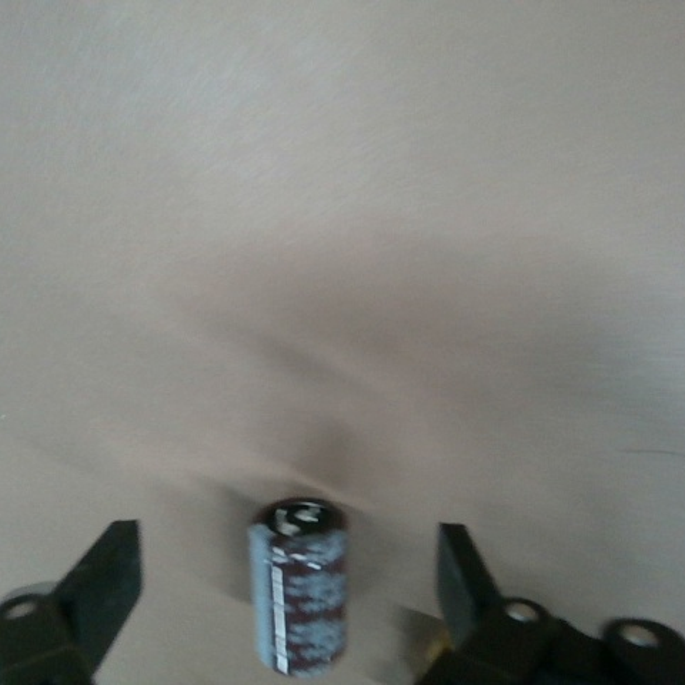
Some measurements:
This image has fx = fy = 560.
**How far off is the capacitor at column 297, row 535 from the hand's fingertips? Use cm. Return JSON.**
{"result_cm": 0.7}

